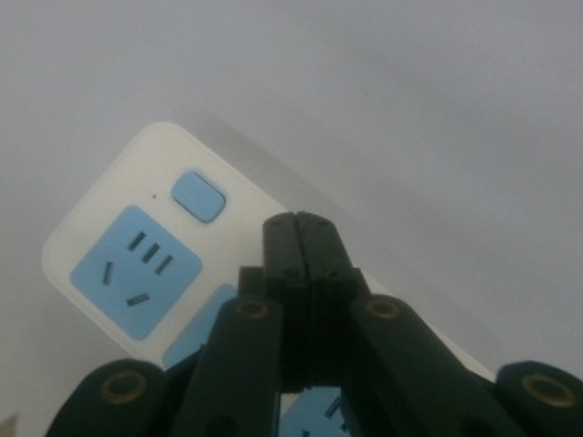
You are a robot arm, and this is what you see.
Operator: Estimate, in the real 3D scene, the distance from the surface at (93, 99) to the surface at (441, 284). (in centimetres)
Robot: about 16.8 cm
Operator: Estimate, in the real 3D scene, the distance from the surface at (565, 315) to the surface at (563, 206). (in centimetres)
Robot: about 4.5 cm
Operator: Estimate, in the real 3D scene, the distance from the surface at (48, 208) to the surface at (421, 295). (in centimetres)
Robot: about 15.9 cm
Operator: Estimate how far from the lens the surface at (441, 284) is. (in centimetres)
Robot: about 16.7 cm
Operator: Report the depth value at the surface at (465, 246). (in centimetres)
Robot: about 17.0 cm
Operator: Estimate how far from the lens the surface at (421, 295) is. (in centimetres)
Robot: about 16.5 cm
